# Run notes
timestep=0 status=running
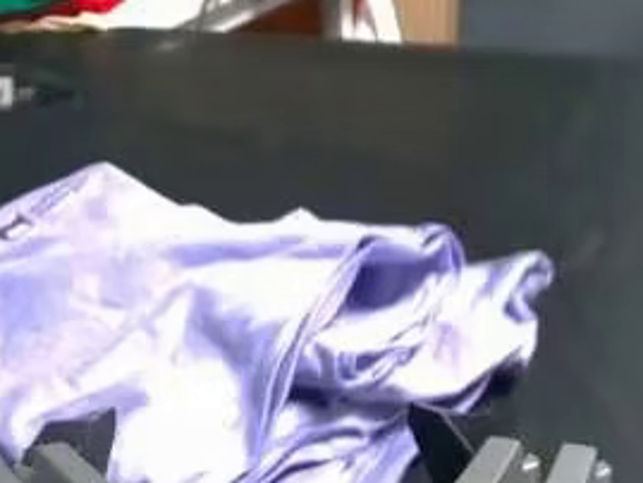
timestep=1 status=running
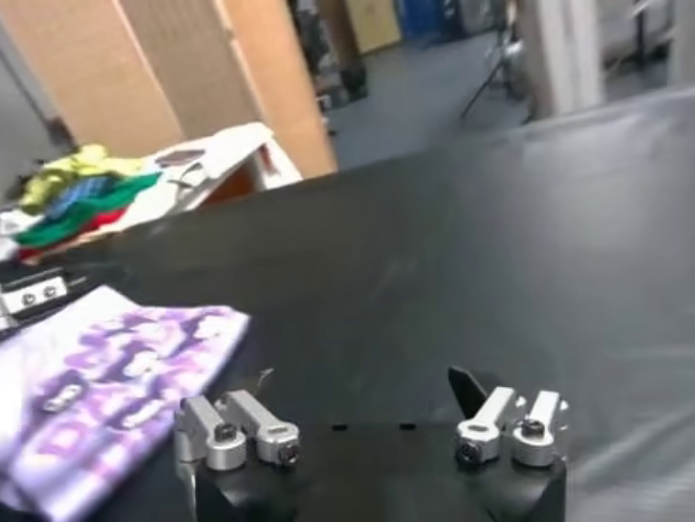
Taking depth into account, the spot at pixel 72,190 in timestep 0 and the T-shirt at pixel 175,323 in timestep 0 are 6 inches apart.
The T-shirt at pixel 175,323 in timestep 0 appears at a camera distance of 12 inches.
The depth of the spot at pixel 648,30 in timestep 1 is 117 inches.
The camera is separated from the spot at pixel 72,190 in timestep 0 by 16 inches.
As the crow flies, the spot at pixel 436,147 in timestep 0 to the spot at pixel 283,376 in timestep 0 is 11 inches.
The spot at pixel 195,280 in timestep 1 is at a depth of 21 inches.
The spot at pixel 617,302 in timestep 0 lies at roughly 14 inches from the camera.
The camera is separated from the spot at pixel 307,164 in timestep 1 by 108 inches.
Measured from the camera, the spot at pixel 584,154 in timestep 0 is 19 inches away.
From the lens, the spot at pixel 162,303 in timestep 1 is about 21 inches away.
